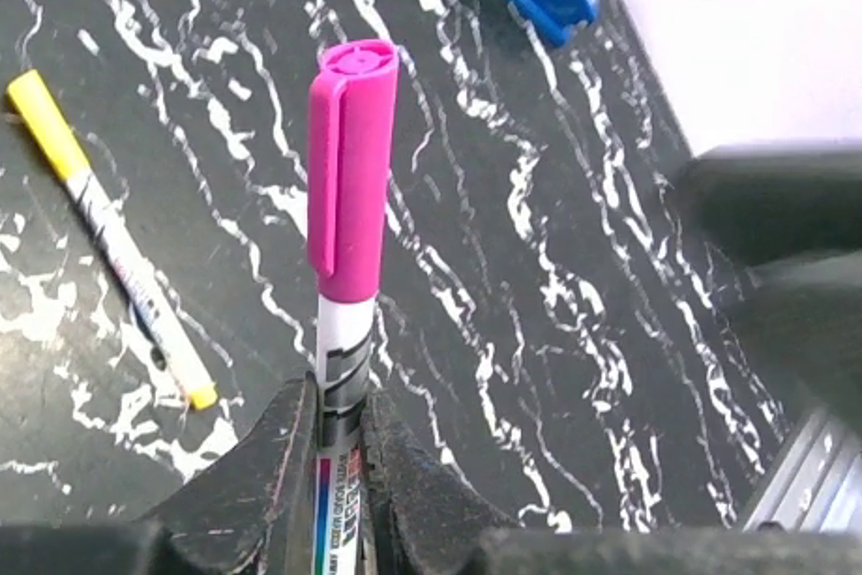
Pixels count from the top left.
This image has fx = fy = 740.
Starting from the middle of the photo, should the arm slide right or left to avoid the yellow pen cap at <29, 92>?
right
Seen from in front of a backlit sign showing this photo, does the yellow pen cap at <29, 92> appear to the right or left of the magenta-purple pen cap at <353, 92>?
left
